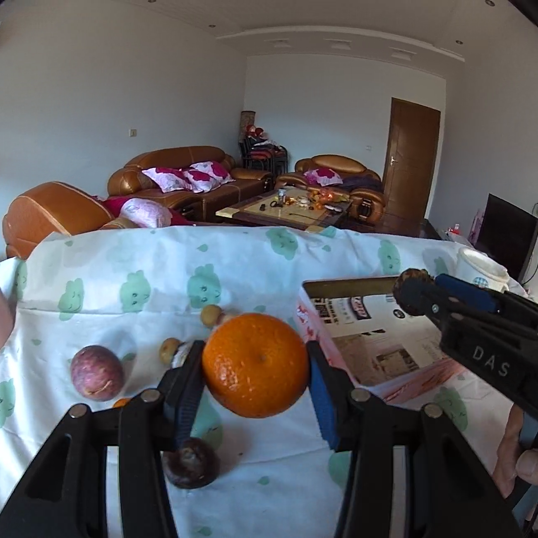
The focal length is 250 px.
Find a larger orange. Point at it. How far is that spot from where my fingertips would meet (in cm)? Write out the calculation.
Where the fingertips would meet: pixel (255, 349), depth: about 13.1 cm
Larger orange: pixel (254, 357), depth: about 9.4 cm
Forward = object depth - fingertip depth = 9.4 - 13.1 = -3.7 cm
Right of the fingertips: about 0.0 cm
Down from the fingertips: about -0.6 cm
Total distance = sqrt(forward^2 + right^2 + down^2) = sqrt((-3.7)^2 + 0.0^2 + (-0.6)^2) = 3.7 cm
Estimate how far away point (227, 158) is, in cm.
345.0
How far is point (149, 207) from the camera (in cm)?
124.6
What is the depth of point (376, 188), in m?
3.153
